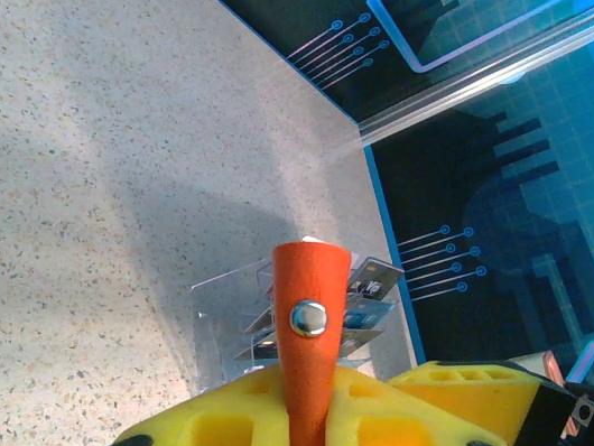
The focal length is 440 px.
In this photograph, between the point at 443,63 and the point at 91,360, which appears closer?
the point at 91,360

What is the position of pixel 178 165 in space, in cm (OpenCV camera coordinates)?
(-10.5, -5.1, 39.1)

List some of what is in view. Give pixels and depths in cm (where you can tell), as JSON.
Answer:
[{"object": "clear stand", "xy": [225, 313]}, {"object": "cards", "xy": [361, 302], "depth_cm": 40.2}]

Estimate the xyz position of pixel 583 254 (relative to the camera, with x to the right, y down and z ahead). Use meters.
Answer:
(0.460, 0.051, 0.687)

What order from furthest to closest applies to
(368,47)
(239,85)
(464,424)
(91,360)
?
(368,47) → (239,85) → (91,360) → (464,424)

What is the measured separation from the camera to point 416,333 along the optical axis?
79.8 centimetres

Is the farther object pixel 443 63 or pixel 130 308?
pixel 443 63

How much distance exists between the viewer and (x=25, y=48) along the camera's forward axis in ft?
0.979

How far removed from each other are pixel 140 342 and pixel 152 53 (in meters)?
0.272

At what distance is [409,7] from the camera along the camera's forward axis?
67.5 centimetres

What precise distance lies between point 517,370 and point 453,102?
0.777m

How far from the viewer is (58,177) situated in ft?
0.937

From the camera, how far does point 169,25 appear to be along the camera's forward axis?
45.6cm

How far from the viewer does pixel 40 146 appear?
0.282 metres

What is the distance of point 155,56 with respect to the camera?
0.417 metres

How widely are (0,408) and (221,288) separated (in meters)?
0.186

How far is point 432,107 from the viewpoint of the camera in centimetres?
86.7

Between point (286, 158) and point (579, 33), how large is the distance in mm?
574
